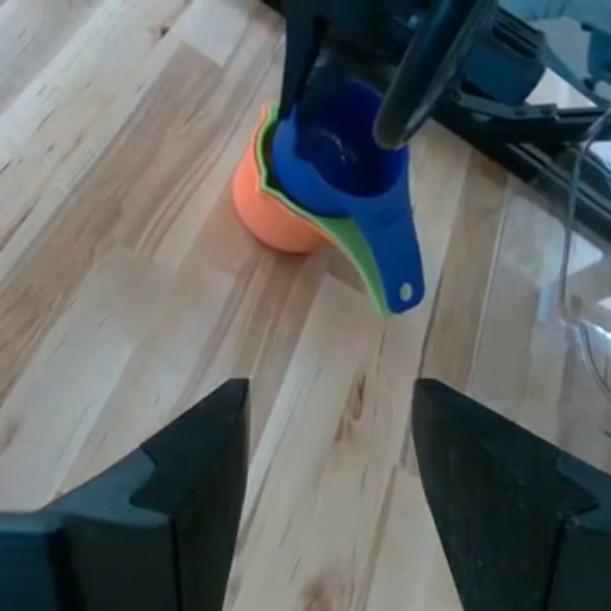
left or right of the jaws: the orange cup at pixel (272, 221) left
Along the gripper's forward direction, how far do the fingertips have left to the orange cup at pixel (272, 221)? 24.8 centimetres
